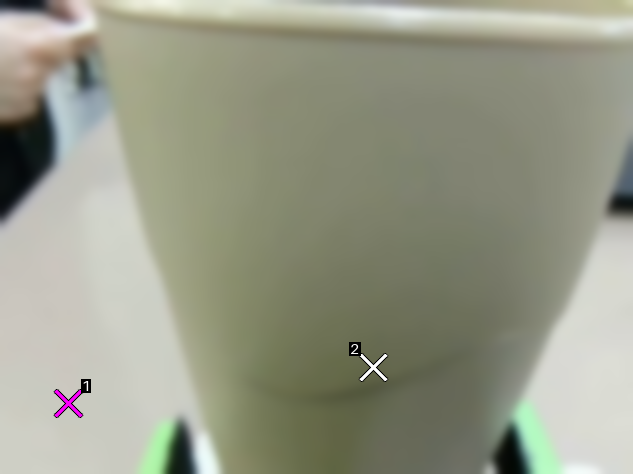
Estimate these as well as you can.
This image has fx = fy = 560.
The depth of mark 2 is 67 millimetres.
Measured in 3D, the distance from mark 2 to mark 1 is 176 millimetres.
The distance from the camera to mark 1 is 200 millimetres.
